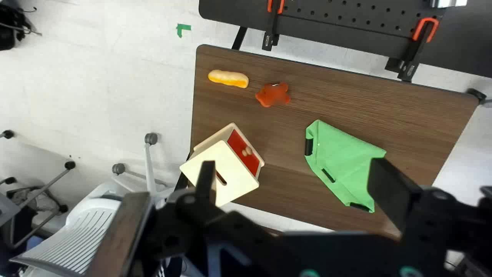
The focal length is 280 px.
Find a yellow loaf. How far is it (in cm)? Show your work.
Location: (229, 78)
Opposite edges: (208, 74), (248, 81)
Apparent size = sqrt((248 - 208)**2 + (81 - 74)**2) = 41 px
Actual size ~ 10.4 cm
Depth = focal length * actual size / apparent size = 280 * 10.4 / 41 = 71.0 cm
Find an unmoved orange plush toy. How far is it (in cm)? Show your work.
Location: (272, 95)
Opposite edges: (255, 97), (286, 92)
Apparent size = sqrt((286 - 255)**2 + (97 - 92)**2) = 31 px
Actual size ~ 7.5 cm
Depth = focal length * actual size / apparent size = 280 * 7.5 / 31 = 67.7 cm
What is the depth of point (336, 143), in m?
0.687
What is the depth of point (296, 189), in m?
0.798
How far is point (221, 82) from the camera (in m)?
0.696
